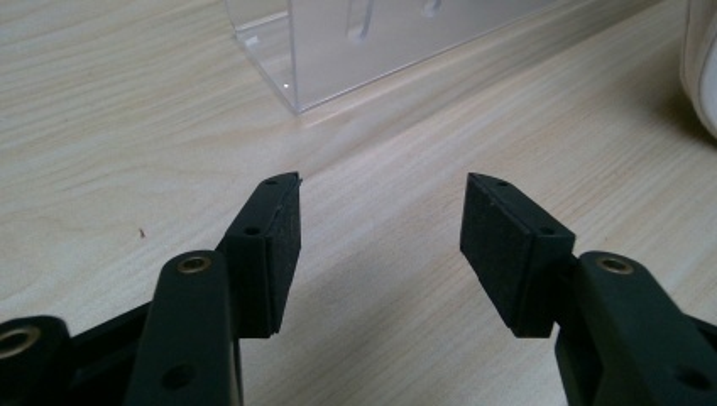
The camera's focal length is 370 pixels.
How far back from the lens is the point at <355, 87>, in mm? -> Maybe 170 mm.
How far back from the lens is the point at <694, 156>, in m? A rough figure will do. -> I'd estimate 0.17 m.
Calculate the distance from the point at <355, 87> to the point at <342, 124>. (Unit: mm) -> 21 mm
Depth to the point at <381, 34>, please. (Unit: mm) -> Approximately 152 mm.
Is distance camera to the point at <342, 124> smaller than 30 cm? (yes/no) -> Yes.
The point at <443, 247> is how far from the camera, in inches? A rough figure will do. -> Depth: 5 in.
